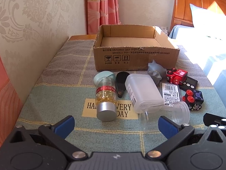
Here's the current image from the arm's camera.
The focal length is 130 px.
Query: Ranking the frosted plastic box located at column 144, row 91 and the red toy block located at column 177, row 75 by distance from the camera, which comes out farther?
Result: The red toy block
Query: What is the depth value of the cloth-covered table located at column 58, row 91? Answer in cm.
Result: About 32.0 cm
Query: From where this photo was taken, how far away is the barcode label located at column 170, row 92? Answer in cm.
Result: About 30.7 cm
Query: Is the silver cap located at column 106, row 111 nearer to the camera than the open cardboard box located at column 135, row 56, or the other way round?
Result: The silver cap
